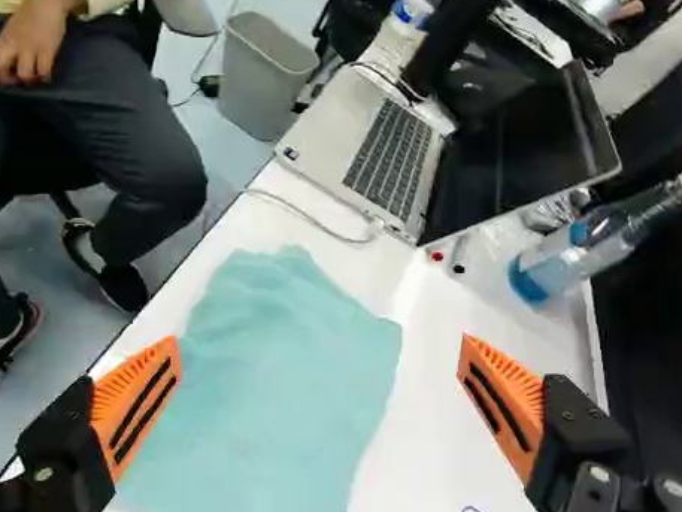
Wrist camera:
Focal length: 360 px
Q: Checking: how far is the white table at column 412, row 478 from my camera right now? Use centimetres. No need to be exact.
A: About 32 centimetres
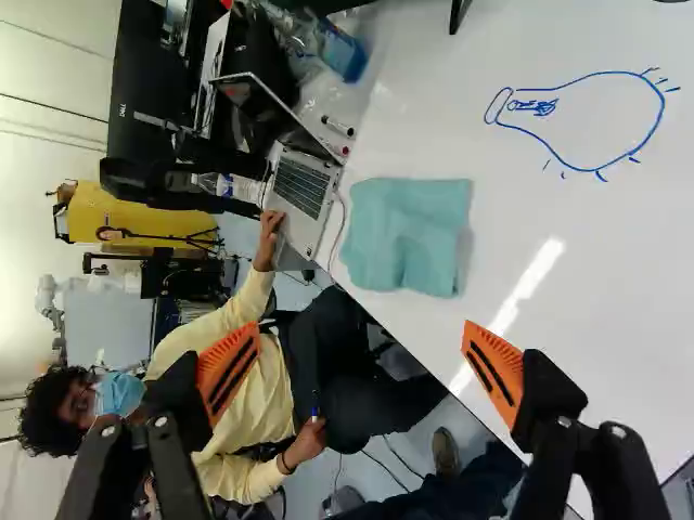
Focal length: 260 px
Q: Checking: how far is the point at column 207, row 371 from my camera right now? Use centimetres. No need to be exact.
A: About 13 centimetres
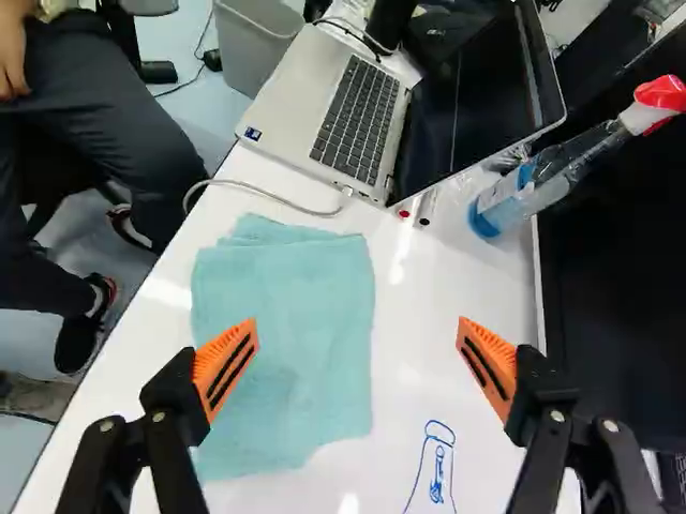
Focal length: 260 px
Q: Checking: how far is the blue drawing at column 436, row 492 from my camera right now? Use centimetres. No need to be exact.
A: About 28 centimetres
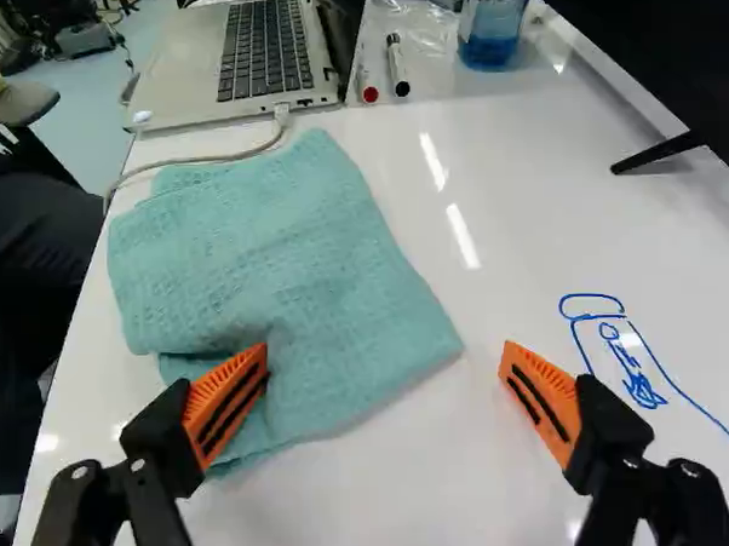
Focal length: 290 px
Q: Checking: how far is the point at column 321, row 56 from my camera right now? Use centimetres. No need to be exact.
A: About 36 centimetres
